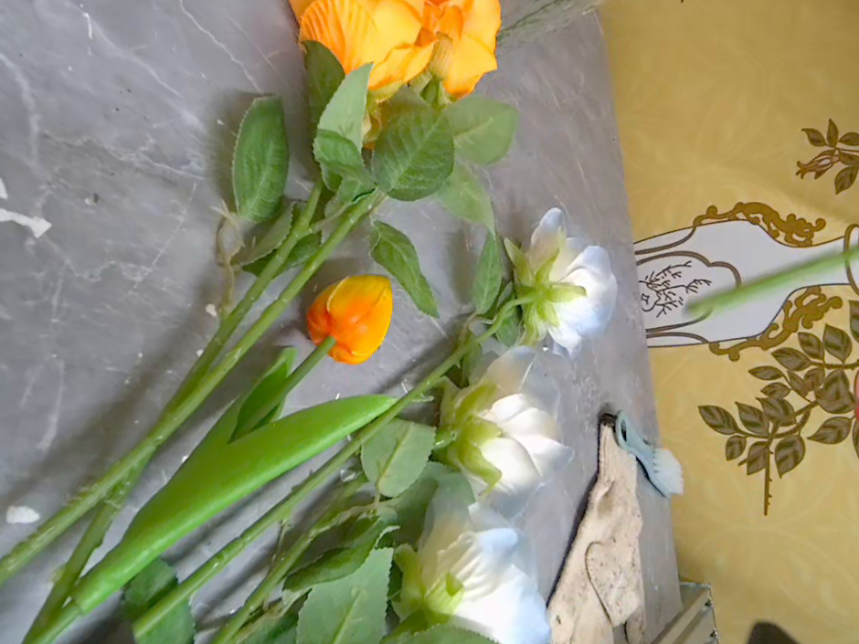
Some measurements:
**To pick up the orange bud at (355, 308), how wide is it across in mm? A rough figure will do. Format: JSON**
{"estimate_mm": 37}

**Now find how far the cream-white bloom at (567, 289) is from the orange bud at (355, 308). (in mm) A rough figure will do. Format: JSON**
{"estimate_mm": 195}

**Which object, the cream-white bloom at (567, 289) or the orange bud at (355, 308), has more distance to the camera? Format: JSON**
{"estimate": "cream-white bloom"}

